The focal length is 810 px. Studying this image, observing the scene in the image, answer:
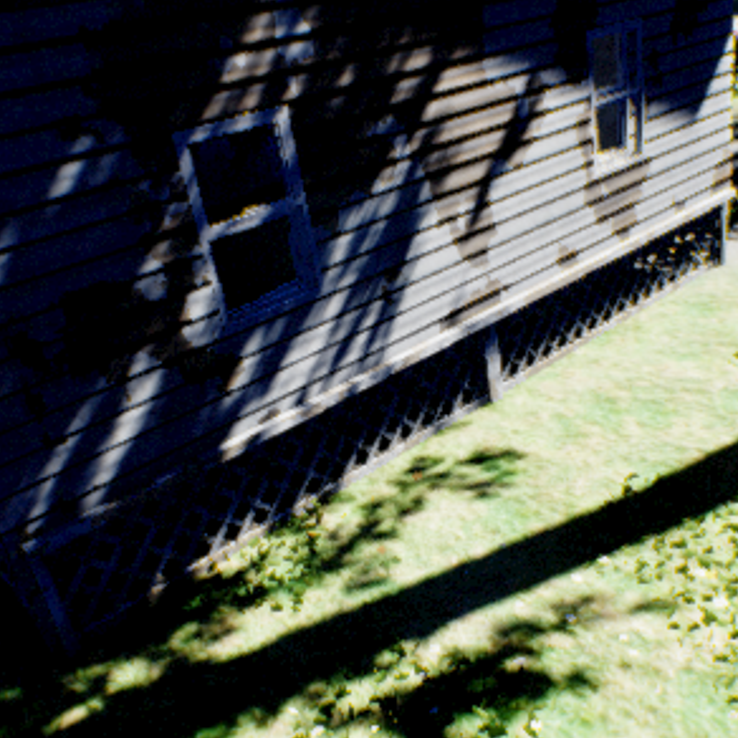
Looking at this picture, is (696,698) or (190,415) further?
(190,415)

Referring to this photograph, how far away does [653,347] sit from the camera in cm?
954

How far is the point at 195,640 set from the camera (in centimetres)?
624

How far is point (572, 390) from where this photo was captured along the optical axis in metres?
8.91

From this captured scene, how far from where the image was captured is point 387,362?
7761 mm

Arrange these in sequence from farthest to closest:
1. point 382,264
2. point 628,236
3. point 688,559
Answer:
point 628,236
point 382,264
point 688,559

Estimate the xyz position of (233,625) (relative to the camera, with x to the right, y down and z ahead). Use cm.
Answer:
(-105, 201, 632)

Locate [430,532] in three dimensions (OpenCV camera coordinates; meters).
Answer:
(0.55, 1.42, 6.97)

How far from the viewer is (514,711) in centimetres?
507

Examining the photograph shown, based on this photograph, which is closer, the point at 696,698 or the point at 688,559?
the point at 696,698

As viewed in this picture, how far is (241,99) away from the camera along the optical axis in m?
6.29

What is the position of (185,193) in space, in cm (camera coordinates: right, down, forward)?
(-137, -132, 615)

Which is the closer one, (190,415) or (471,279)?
(190,415)

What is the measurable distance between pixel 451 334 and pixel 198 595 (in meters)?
3.46

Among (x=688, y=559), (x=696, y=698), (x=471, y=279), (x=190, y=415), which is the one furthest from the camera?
(x=471, y=279)

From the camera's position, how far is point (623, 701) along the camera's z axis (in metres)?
4.99

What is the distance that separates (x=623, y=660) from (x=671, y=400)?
147 inches

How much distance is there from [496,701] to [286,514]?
2964mm

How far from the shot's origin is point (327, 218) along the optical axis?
23.1ft

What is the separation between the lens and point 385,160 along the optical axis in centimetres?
730

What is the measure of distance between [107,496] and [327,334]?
2.32m

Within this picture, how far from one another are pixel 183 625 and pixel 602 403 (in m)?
4.78

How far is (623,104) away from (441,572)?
27.5ft
